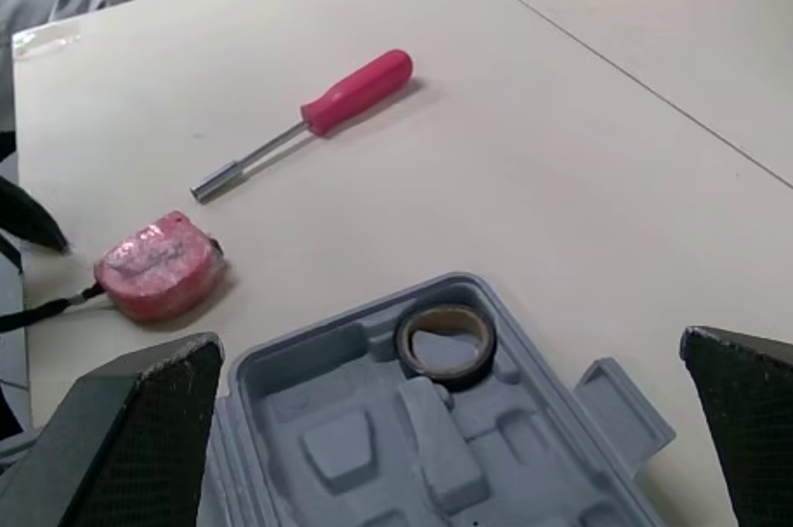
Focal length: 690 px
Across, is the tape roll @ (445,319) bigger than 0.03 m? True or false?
true
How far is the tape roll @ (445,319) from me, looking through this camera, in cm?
The tape roll @ (445,319) sits about 30.2 cm away.
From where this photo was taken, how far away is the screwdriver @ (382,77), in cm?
44.7 cm from the camera.
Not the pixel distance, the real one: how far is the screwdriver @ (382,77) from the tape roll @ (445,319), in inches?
About 8.4 in.
